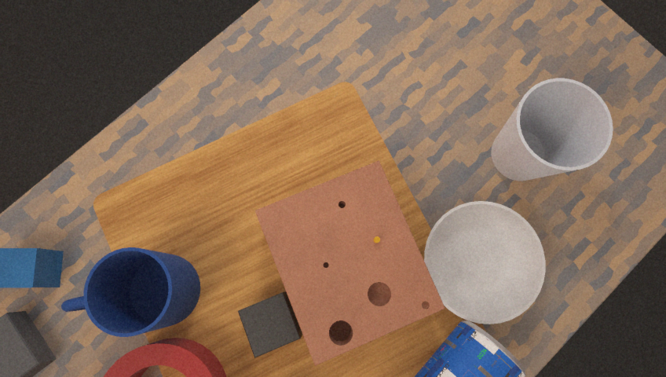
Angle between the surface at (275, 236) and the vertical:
90 deg
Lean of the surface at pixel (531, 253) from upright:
32 deg
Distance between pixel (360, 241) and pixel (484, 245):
15.7 cm
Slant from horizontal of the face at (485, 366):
10 deg
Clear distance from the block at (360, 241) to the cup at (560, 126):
12.4 cm
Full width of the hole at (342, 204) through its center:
0.7 cm
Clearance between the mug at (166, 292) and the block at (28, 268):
4.1 cm
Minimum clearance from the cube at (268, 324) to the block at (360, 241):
0.5 cm
